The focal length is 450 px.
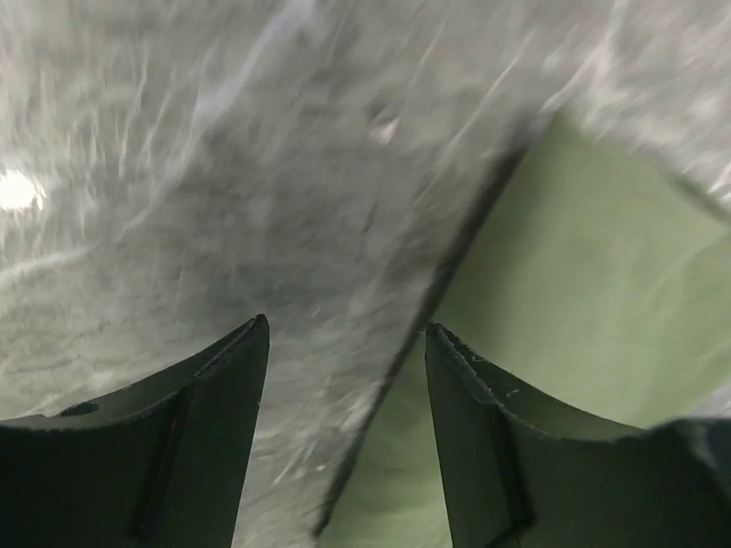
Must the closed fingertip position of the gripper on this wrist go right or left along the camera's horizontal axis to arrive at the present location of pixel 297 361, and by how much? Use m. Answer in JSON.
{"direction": "left", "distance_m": 0.020}

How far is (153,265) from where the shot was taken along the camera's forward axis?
0.132m

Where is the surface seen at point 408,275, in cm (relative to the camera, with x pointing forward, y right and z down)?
(17.5, 1.7, 0.0)

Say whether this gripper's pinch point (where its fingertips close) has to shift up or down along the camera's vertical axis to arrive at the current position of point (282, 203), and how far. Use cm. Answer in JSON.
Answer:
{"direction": "up", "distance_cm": 4.0}

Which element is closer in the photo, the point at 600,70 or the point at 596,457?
the point at 596,457

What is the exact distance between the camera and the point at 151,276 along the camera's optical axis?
0.133 m

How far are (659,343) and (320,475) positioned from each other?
181mm

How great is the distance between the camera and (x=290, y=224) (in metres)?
0.143

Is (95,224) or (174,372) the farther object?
(95,224)

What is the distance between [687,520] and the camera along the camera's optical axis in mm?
35

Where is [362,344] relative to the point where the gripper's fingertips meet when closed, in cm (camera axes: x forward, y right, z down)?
(3.5, 0.5, 1.0)

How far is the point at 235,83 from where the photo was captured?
0.383 ft

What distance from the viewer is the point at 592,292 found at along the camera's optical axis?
16.8 cm

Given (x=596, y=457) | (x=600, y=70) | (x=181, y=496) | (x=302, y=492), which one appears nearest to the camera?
(x=596, y=457)

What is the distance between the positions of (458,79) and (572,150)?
44mm

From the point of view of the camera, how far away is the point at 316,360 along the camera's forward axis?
0.583 ft

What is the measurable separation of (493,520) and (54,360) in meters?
0.131

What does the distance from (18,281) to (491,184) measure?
154 millimetres

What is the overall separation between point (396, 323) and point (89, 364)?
111mm

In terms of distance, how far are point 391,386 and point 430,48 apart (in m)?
0.138

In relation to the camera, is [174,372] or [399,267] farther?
[399,267]

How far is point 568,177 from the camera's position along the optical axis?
0.484 feet

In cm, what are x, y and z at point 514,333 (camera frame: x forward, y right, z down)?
(16.4, 5.5, 2.1)

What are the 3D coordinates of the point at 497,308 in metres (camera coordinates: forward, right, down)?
(0.162, 0.048, 0.012)

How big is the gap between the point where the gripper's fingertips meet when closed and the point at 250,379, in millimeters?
36

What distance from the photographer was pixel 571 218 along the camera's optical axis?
0.151 meters

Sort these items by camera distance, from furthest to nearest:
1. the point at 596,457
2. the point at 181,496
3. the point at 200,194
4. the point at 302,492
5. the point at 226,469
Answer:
the point at 302,492 > the point at 200,194 > the point at 226,469 > the point at 181,496 > the point at 596,457
